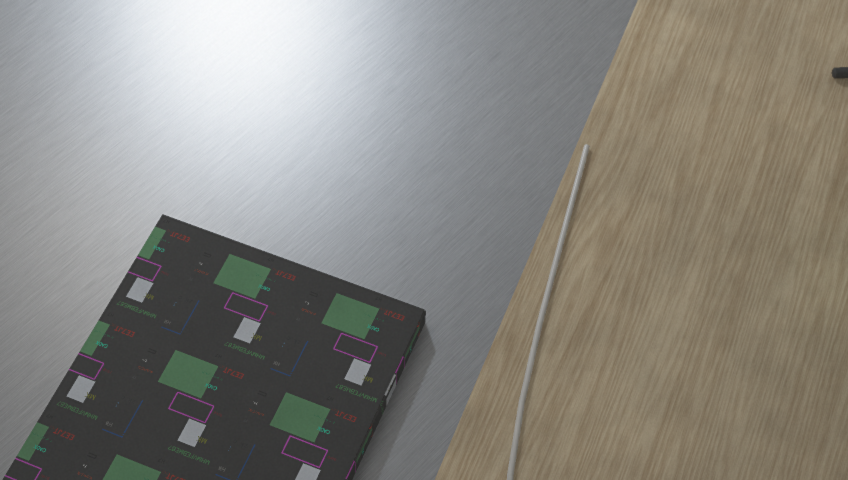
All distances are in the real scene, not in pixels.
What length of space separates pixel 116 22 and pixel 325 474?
35.0 cm

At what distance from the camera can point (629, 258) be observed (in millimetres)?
843

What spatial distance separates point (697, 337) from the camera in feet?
2.677

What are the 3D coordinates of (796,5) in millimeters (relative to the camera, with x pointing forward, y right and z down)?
(947, 244, -154)

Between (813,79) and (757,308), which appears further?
(813,79)

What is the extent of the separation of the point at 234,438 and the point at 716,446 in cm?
25.9

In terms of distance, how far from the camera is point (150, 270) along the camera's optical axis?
2.687 feet

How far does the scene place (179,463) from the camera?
2.485 ft

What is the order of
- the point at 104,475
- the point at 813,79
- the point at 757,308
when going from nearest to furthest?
the point at 104,475 < the point at 757,308 < the point at 813,79

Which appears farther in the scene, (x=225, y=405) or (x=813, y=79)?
(x=813, y=79)

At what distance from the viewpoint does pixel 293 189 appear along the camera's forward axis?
2.844 ft

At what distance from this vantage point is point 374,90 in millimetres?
907

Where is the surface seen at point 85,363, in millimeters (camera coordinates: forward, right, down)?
(788, -185, 67)

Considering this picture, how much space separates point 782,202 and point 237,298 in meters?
0.329

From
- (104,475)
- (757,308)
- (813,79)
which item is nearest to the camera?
(104,475)

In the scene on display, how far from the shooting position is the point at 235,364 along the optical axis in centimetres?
78.9

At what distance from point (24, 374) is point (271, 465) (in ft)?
0.504

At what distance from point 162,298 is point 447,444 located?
180mm

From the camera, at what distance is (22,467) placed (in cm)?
75.5

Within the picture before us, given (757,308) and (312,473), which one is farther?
(757,308)

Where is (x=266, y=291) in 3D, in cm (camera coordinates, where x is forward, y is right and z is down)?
(81.3, -8.9, 2.9)

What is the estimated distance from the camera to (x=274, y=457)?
2.494 ft

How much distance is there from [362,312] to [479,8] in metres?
0.246
